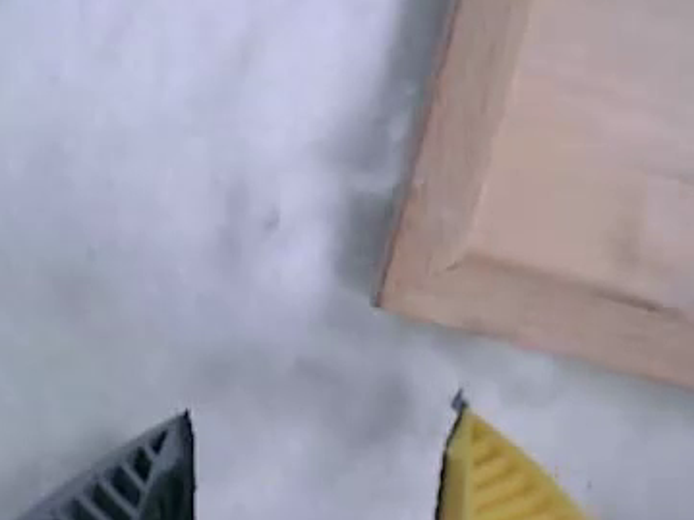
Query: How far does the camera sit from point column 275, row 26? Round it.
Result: about 13 centimeters
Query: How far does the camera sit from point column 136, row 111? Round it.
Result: about 13 centimeters
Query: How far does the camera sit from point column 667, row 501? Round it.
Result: about 13 centimeters
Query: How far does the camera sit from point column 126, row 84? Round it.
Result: about 13 centimeters
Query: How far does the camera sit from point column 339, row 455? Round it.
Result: about 13 centimeters
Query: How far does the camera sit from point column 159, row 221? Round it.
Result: about 13 centimeters
